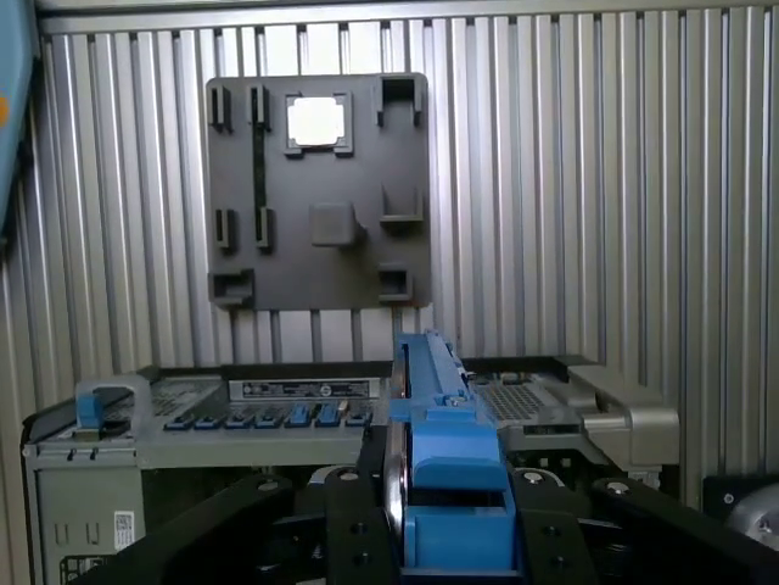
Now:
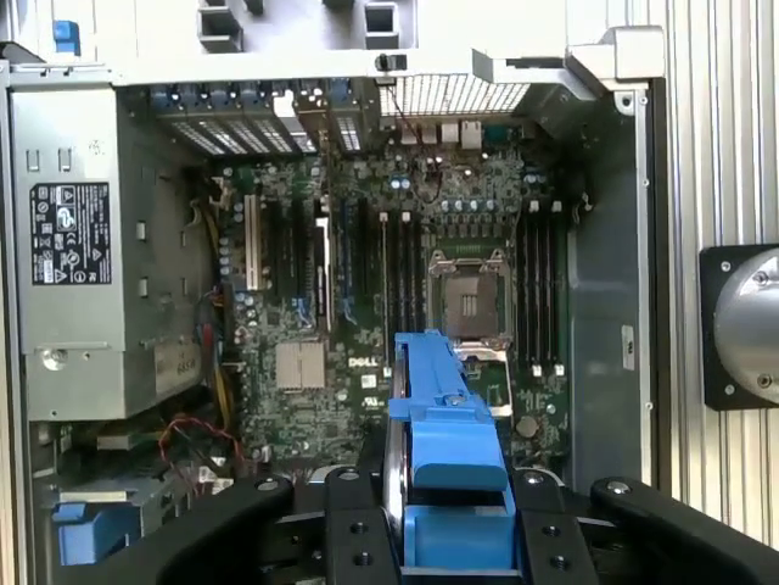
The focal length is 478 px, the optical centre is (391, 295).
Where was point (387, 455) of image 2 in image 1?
on the gripper
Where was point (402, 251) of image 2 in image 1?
hidden
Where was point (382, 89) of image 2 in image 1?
hidden
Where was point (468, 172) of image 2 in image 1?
hidden
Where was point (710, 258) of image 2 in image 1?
[713, 488]
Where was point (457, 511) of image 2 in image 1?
on the gripper
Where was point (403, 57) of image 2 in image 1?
hidden
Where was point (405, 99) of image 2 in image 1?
hidden
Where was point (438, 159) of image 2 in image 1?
hidden
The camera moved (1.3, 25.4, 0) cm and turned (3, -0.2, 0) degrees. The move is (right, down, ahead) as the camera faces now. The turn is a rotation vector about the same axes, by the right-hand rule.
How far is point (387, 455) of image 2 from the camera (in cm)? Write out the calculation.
Same point in image 1: it moves with the camera, so can't triangulate
Depth by eye ≈ 11.1 cm
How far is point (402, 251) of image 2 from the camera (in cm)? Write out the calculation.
Same point in image 1: hidden, so can't triangulate
Depth by eye ≈ 44.1 cm
